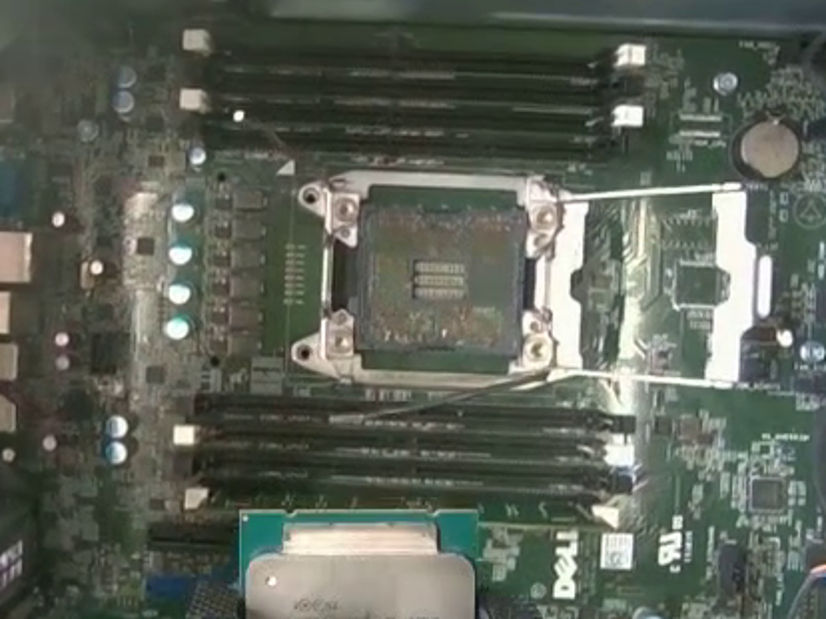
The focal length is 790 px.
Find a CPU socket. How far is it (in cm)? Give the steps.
Position in the image: (443, 276)
Edges: (325, 276), (568, 285)
Size in pixels = √((568 − 325)² + (285 − 276)²) = 243 px
Actual size ≈ 8.5 cm
Depth = focal length × actual size / size in pixels = 790 × 8.5 / 243 = 27.6 cm
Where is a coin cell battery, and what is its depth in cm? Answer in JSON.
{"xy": [763, 144], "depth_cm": 27.6}
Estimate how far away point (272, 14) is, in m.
0.286
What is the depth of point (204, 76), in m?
0.272
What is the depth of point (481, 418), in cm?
28.3
